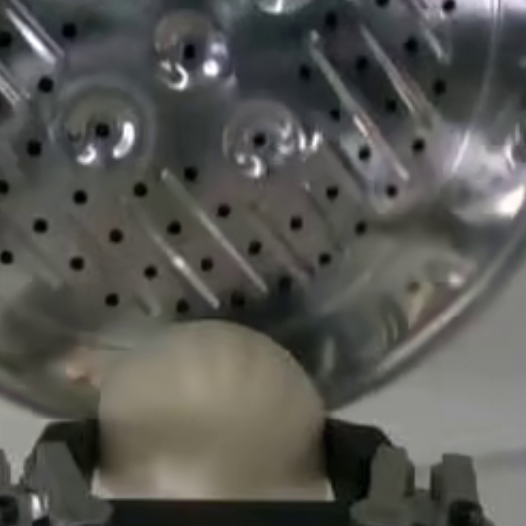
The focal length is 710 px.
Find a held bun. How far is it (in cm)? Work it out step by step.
Location: (202, 407)
Endpoints: (99, 410), (323, 410)
Size in pixels = 323 − 99 = 224 px
Physical size ≈ 7.4 cm
Distance = focal length × physical size ÷ size in pixels = 710 × 7.4 ÷ 224 = 23.5 cm
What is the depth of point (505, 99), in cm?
31.2
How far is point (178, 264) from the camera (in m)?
0.343
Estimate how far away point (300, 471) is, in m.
0.227
